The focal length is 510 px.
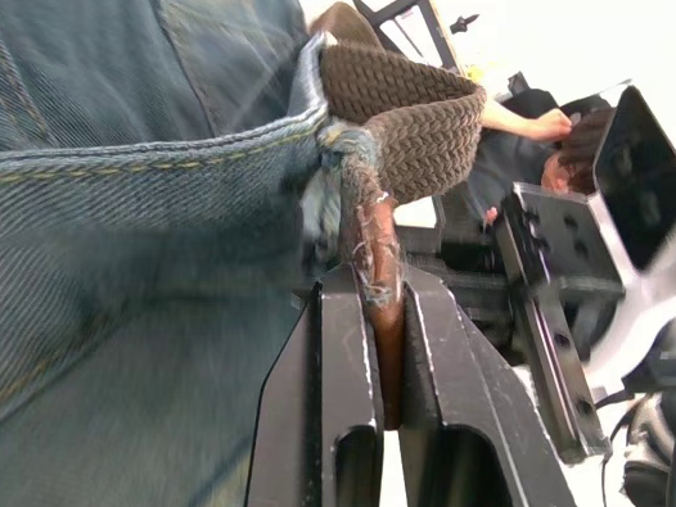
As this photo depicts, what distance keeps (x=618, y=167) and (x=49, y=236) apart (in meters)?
0.143

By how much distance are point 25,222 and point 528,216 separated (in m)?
0.136

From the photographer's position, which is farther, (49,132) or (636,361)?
(636,361)

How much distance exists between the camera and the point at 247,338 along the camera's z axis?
15.3cm

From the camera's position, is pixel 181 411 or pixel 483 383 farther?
pixel 181 411

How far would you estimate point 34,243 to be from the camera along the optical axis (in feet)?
0.339

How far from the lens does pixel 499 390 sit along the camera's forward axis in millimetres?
66

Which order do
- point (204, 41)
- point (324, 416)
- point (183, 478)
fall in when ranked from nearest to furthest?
point (324, 416), point (183, 478), point (204, 41)

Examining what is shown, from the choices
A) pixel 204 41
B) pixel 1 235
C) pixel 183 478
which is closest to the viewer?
pixel 1 235

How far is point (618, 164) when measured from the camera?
0.460ft

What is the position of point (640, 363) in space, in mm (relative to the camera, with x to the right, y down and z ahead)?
(102, 37, 173)

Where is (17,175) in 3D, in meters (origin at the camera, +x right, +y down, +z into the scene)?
(-0.055, -0.014, 0.086)

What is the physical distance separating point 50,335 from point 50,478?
0.030 meters

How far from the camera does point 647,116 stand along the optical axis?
0.125 metres

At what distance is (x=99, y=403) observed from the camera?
12.0cm

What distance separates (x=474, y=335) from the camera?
74mm

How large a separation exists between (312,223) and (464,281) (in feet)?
0.160

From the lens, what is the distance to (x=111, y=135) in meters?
0.135

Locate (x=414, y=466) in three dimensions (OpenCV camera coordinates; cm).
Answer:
(1.0, 2.9, 7.1)

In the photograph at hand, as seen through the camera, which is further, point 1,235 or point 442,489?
point 1,235

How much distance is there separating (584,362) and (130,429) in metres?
0.137

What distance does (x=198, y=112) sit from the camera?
0.580 feet

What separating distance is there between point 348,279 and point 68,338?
74mm
